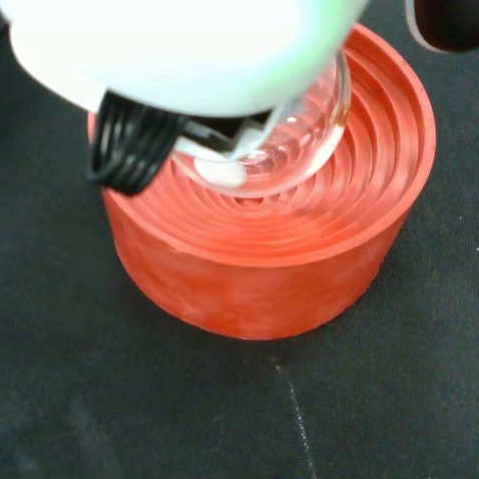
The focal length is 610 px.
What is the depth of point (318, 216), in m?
0.159
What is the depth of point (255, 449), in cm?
16.9
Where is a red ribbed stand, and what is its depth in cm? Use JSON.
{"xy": [267, 268], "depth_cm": 14.2}
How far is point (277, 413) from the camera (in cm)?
17.3
